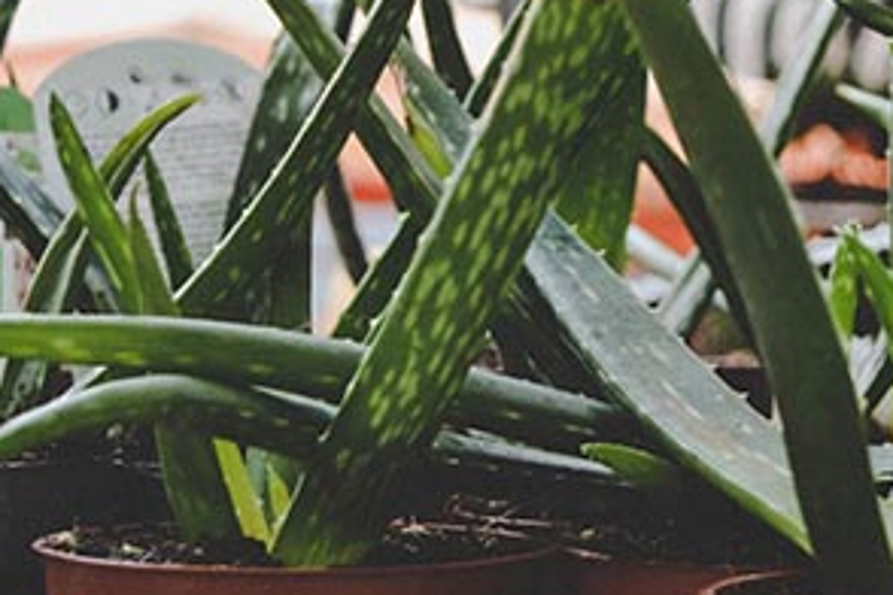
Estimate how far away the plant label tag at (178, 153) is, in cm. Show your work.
Edges: (33, 96), (259, 95)
Physical size ≈ 7.9 cm
Apparent size = √((259 - 33)² + (96 - 95)²) = 226 px
Focal length ≈ 2450 px
Depth = focal length · physical size / apparent size = 2450 · 7.9 / 226 = 85.6 cm
